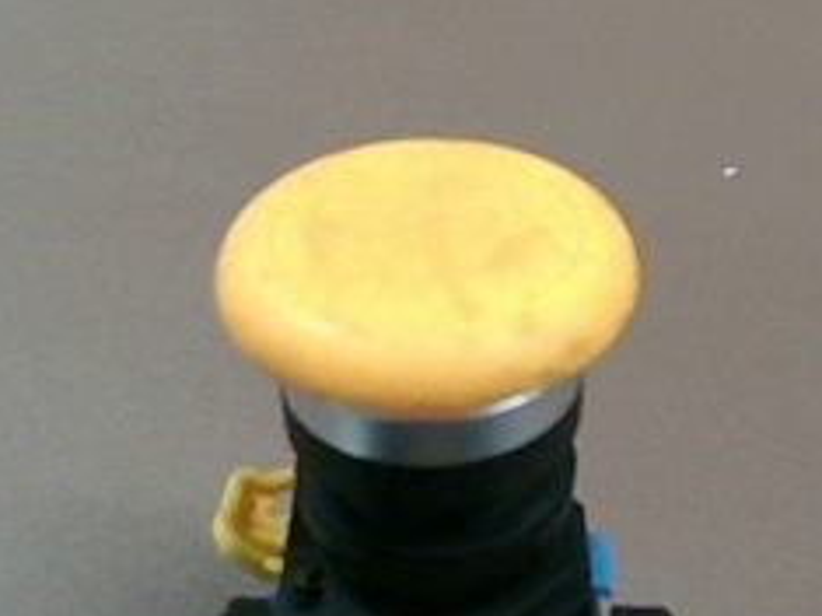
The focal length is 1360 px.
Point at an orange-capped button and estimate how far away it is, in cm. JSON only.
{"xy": [407, 278], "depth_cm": 11.9}
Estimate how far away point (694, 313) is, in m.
0.223
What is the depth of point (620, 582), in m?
0.183
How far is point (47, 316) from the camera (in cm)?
22.6
